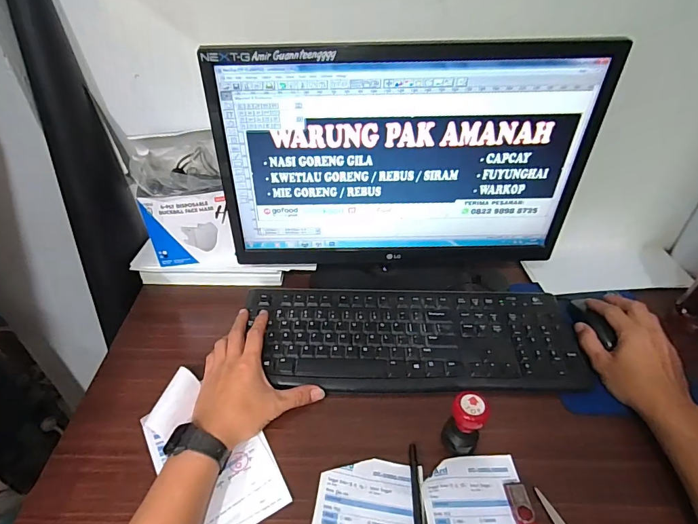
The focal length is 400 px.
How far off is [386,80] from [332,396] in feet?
1.190

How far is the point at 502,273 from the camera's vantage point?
653 mm

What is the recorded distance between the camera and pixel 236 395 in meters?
0.426

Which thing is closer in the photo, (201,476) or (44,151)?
(201,476)

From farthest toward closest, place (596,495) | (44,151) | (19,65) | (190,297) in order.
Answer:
(190,297) → (44,151) → (19,65) → (596,495)

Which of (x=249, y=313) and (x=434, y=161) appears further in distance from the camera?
(x=249, y=313)

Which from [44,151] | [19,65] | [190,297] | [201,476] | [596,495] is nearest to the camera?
[201,476]

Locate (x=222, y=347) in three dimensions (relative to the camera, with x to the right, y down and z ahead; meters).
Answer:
(-0.158, 0.106, 0.484)

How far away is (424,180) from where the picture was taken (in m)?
0.492

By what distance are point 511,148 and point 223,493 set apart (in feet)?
1.608

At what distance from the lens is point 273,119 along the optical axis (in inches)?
17.31

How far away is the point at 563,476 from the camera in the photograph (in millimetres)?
419

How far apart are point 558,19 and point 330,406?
2.288 ft

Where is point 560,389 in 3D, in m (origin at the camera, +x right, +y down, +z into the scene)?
(0.250, 0.152, 0.482)

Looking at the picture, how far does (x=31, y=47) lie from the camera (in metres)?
0.448

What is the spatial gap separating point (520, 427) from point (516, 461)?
0.136ft

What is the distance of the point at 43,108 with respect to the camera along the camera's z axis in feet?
1.571

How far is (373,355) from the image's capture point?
0.504 metres

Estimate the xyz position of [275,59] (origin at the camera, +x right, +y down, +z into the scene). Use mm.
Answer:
(-76, -206, 401)

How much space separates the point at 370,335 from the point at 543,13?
0.594m

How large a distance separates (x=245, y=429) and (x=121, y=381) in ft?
0.628

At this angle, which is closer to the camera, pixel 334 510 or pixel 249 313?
pixel 334 510

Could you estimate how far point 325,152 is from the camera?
0.465 m
